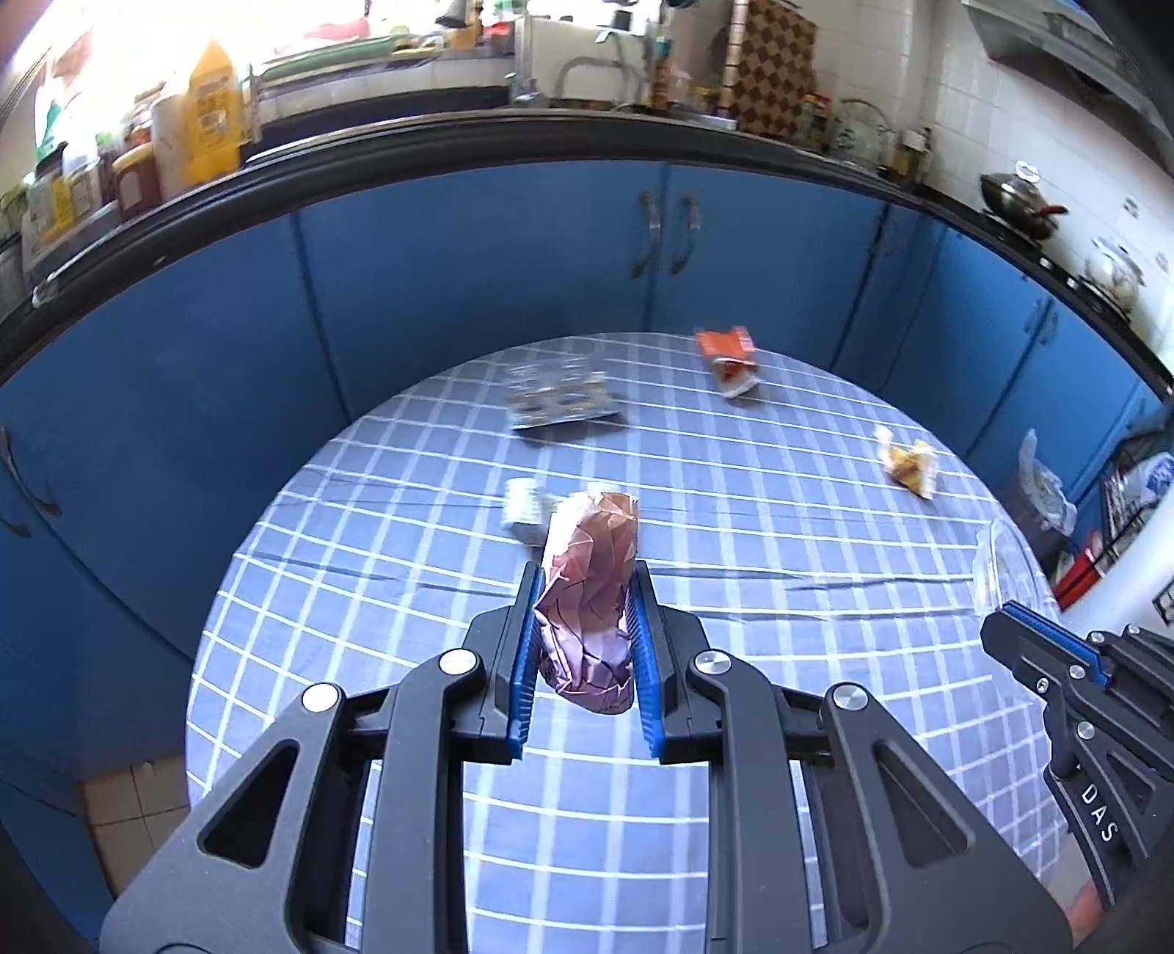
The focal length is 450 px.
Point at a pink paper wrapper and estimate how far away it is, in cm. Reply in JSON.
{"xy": [588, 558], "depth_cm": 9.5}
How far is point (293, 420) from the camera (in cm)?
34.9
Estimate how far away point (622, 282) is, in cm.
48.3
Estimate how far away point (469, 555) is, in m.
0.22
